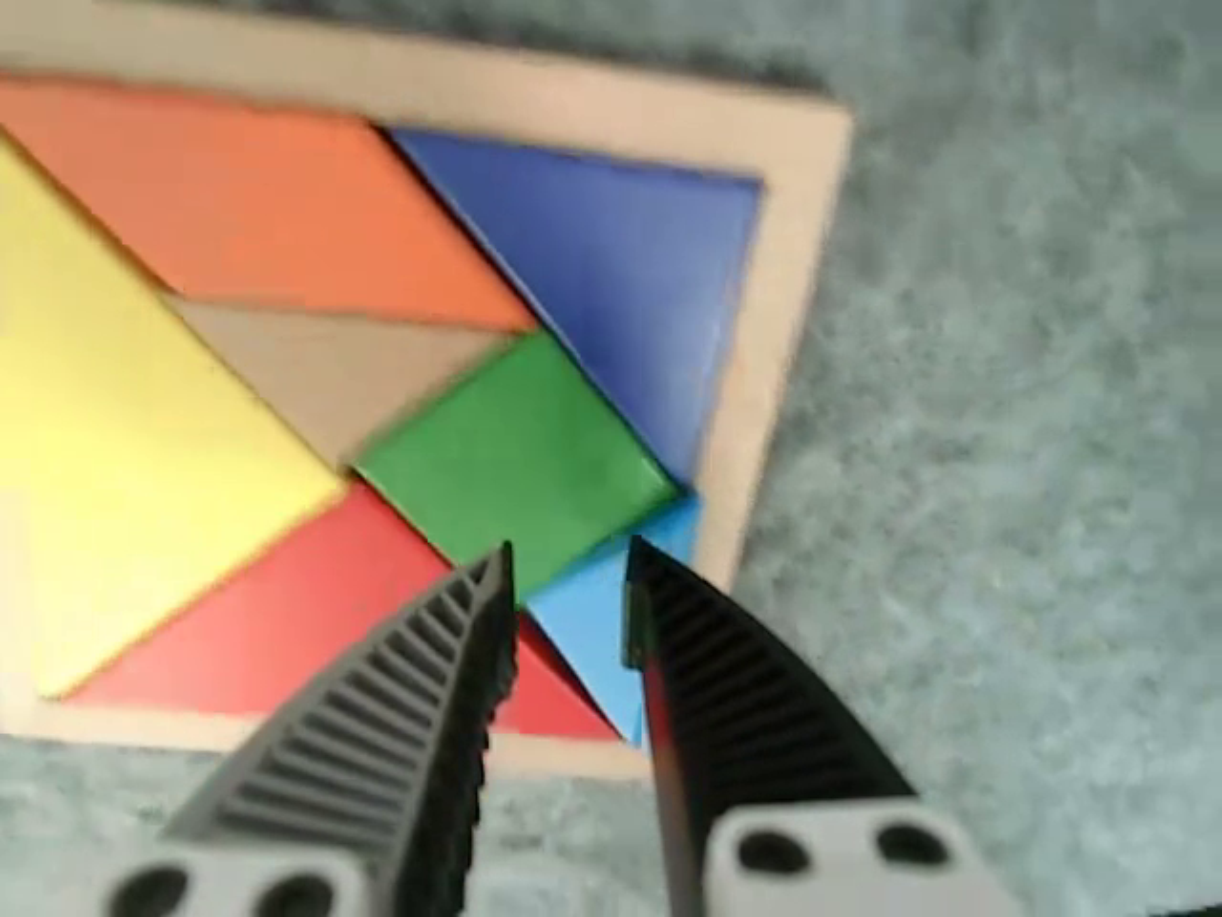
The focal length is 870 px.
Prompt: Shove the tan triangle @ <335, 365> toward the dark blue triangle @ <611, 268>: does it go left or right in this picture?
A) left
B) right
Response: B)

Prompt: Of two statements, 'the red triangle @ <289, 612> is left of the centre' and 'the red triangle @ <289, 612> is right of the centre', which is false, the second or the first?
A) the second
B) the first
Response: A)

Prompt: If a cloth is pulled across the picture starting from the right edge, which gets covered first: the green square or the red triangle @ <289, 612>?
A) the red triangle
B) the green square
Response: B)

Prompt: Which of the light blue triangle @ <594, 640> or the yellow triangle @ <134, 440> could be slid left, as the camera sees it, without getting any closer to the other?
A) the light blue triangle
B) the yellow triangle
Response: B)

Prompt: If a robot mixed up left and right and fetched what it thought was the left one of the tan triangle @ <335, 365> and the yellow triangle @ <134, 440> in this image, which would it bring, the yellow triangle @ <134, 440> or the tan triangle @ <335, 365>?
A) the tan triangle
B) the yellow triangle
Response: A)

